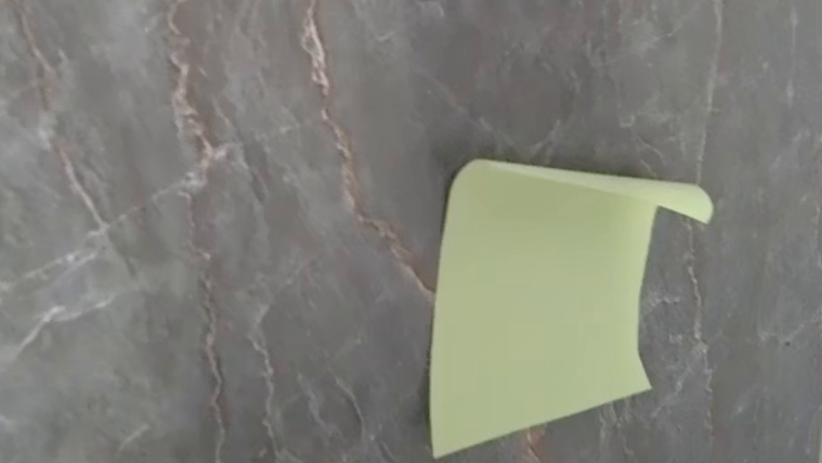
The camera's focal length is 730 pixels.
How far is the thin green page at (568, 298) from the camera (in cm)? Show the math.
Real span ~ 6.3 cm
Edges: (554, 418), (583, 173)
Apparent span = sqrt((583 - 554)**2 + (418 - 173)**2) = 247 px
Depth = focal length * real span / apparent span = 730 * 6.3 / 247 = 18.6 cm
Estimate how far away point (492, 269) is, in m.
0.173
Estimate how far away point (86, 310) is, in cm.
12.5
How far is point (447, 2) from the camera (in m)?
0.151
